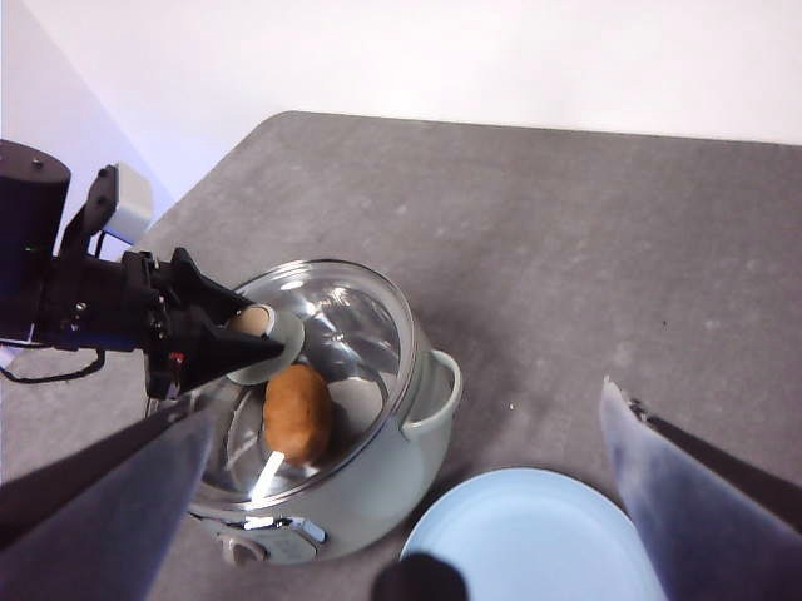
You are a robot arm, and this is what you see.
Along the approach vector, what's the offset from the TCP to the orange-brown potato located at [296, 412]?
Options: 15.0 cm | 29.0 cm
29.0 cm
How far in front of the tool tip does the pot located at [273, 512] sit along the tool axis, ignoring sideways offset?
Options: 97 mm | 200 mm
200 mm
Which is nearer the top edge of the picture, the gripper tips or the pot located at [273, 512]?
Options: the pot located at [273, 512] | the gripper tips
the gripper tips
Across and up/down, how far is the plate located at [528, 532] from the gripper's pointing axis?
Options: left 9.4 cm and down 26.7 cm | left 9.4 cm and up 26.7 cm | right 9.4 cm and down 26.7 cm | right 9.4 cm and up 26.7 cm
right 9.4 cm and down 26.7 cm
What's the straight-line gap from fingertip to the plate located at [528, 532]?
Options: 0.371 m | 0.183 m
0.371 m
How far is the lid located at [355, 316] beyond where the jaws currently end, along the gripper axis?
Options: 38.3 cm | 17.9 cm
38.3 cm
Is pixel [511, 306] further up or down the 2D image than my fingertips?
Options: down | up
up
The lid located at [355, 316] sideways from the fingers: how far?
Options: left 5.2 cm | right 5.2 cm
left 5.2 cm
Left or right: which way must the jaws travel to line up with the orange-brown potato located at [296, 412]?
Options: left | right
left
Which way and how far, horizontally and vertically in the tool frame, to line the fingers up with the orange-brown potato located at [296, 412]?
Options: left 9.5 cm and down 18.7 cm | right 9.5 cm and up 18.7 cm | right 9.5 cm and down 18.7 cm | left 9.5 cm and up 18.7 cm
left 9.5 cm and down 18.7 cm
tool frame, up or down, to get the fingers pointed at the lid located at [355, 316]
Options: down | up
down
